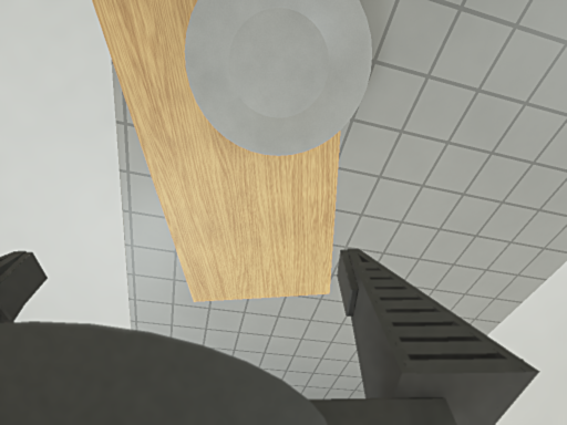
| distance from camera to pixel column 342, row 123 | 302 millimetres |
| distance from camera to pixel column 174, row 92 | 294 millimetres |
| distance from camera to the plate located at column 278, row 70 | 283 millimetres |
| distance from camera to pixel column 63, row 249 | 1200 millimetres |
